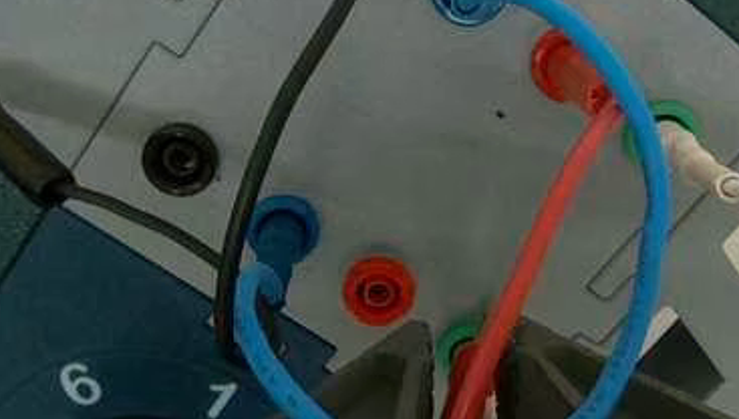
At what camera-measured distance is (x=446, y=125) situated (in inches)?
6.26

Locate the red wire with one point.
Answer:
[564,200]

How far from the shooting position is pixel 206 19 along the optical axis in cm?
15.3

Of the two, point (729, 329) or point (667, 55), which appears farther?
point (729, 329)

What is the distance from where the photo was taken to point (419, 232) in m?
0.167

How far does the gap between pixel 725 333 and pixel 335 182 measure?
0.087 m

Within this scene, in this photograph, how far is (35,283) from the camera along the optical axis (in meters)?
0.172

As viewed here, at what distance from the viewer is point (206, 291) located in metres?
0.172

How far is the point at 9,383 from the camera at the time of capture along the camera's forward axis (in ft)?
0.592

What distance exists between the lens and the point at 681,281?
0.557ft

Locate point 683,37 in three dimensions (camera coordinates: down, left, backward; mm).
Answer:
(-31, -57, -152)

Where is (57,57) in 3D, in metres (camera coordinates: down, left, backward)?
(-0.027, 0.056, -0.156)

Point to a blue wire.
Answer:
(641,299)

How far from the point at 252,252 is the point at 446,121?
0.044 metres

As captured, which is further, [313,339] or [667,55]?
[313,339]

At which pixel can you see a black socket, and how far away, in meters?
(178,160), 0.161 meters

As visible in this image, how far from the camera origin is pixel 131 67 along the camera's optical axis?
6.16 inches

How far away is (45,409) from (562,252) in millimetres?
112

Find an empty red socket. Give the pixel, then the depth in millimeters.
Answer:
(377, 289), 171 millimeters

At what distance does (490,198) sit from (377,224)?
22 millimetres
